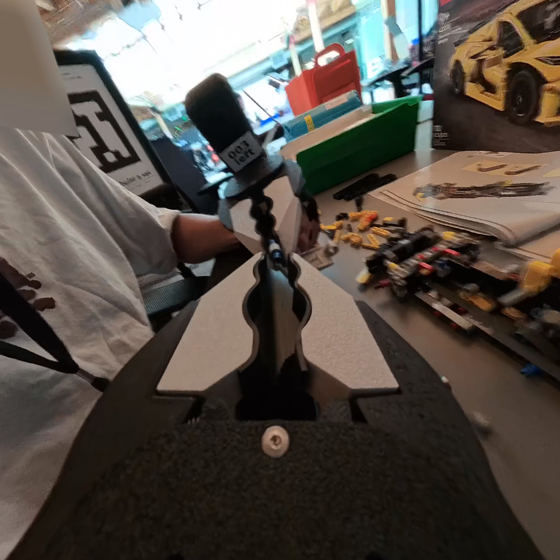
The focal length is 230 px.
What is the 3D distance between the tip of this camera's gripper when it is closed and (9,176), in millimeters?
309

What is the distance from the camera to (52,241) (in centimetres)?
25.2

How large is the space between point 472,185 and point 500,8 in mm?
229

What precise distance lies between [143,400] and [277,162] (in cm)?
23.0

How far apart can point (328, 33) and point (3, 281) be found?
641.8 centimetres

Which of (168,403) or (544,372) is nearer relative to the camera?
(168,403)

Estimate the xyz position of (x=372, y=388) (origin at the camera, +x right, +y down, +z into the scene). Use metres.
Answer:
(0.025, 0.029, 0.064)

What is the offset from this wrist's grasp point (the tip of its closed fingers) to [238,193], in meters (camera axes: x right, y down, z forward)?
(-0.041, -0.070, 0.080)

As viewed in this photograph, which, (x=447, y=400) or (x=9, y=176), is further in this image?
(x=9, y=176)

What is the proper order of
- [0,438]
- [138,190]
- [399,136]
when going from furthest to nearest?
1. [138,190]
2. [399,136]
3. [0,438]

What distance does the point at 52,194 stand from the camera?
0.282m

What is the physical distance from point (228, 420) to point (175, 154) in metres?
1.736

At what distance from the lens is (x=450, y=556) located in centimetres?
3.6

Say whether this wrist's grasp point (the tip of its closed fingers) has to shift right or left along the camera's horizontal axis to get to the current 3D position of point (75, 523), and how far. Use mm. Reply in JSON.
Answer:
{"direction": "left", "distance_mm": 33}

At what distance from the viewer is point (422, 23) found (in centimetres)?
204.1

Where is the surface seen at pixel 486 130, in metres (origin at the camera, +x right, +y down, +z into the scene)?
(0.342, -0.247, 0.389)

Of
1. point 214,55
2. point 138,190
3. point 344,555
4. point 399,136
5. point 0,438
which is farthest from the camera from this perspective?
point 214,55

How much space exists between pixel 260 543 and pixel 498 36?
0.568 m

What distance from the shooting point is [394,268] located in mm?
231

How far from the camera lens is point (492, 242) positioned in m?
0.245

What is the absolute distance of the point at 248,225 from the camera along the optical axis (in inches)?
7.56

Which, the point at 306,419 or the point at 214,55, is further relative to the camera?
the point at 214,55

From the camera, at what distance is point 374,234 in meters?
0.340

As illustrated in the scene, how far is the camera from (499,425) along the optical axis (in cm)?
13.8

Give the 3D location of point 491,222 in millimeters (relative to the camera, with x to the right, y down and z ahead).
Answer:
(217, -58, 241)

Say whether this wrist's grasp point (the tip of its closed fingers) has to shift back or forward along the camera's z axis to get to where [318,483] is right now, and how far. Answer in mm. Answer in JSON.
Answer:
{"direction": "back", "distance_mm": 108}

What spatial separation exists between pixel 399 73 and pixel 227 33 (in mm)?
4885
